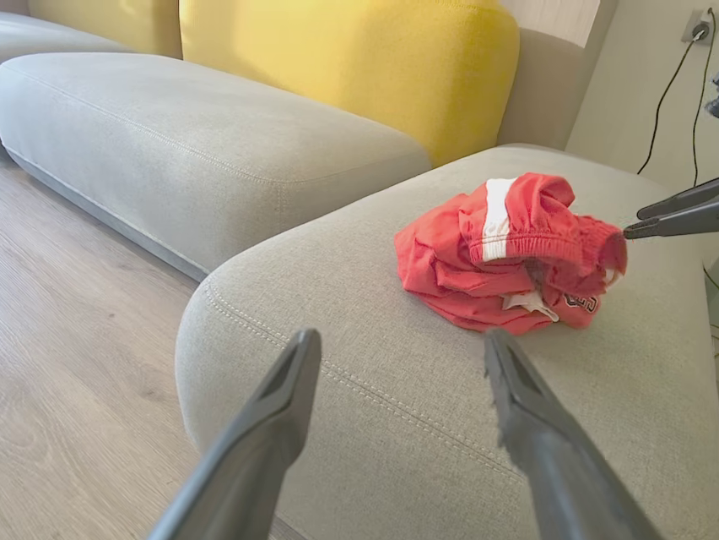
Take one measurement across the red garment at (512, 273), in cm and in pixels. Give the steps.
Physical size ≈ 13.9 cm
Edge pixels: (503, 179), (519, 334)
Apparent size = √((519 − 503)² + (334 − 179)²) = 156 px
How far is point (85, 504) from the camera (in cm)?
53.2
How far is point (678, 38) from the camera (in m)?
1.172
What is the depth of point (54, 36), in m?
1.328
